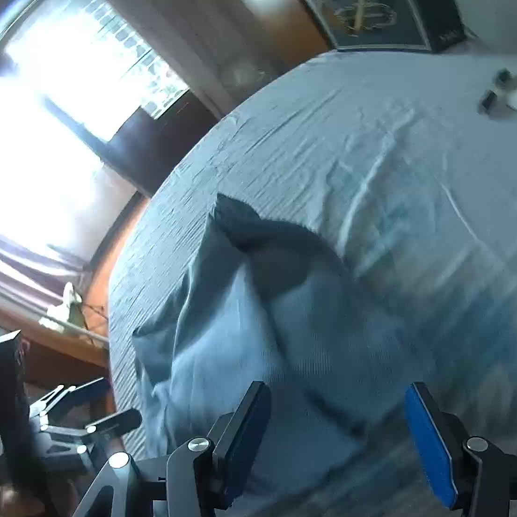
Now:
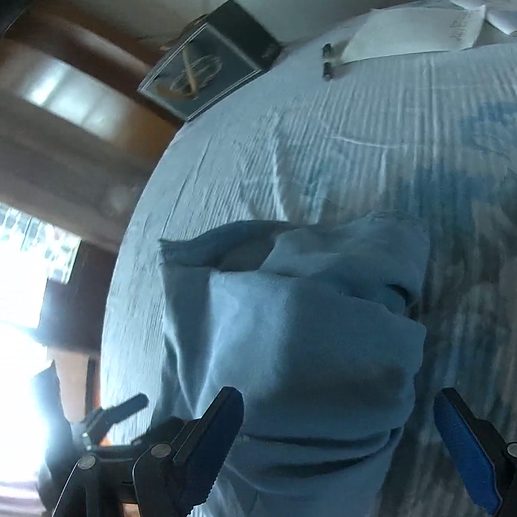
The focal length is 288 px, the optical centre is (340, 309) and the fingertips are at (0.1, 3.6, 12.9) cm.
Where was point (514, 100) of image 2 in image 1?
out of view
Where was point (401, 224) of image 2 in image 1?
[408, 361]
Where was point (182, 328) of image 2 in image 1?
[196, 292]
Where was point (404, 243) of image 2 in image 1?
[392, 384]
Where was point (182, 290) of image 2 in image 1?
[213, 258]
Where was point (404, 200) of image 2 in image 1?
[448, 311]
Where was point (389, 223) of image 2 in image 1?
[400, 353]
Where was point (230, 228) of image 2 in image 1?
[282, 229]
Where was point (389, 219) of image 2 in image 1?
[404, 348]
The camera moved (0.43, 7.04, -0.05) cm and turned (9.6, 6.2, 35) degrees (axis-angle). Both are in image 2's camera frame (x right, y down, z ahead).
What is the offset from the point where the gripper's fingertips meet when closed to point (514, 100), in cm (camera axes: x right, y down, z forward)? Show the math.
Same point in image 1: out of view, so can't triangulate
Depth by eye ≈ 15.6 cm
Right of the camera ≈ 14.3 cm
Down from the camera ≈ -17.2 cm
From the fingertips = (right, down, depth) - fingertips = (14.3, -17.2, 15.6) - (0.1, 3.6, 12.9) = (14.2, -20.8, 2.7) cm
Is that point where the fingertips would close? no
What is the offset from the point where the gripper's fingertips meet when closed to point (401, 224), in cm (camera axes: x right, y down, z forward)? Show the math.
Same point in image 1: (408, 361)
Lens distortion: small
Corrected for the turn = (408, 361) rotated by (-9.6, -6.2, -35) degrees = (411, 367)
Shift in y = 367 - 224 = 143 px
Pixels from centre = 367 - 309 = 58 px
Depth = (focal length * move down - pixels from centre * move ahead) / shift = (288 * 7.04 - 58 * (-0.05)) / 143 = (2027.52 - (-2.9)) / 143 = 2030.42 / 143 = 14.2 cm
Right of the camera ≈ 3.1 cm
Down from the camera ≈ -4.4 cm
From the fingertips = (right, down, depth) - fingertips = (3.1, -4.4, 14.2) - (0.1, 3.6, 12.9) = (3.0, -8.0, 1.3) cm
Is that point where the fingertips would close? no
